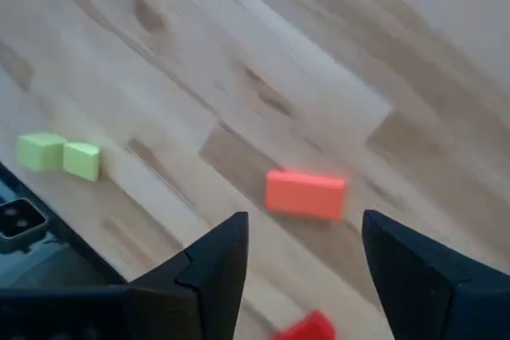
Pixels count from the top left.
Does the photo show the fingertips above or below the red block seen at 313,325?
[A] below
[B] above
[B]
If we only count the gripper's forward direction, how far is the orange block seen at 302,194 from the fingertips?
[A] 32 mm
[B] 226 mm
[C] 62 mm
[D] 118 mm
[D]
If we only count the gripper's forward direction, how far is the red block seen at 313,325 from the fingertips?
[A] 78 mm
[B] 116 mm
[B]
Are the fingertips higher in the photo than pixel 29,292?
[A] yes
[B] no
[A]
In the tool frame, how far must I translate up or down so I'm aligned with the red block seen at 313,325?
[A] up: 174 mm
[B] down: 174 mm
[B]
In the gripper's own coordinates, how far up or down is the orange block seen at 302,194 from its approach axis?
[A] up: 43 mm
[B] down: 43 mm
[B]
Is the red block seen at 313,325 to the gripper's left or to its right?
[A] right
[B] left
[A]
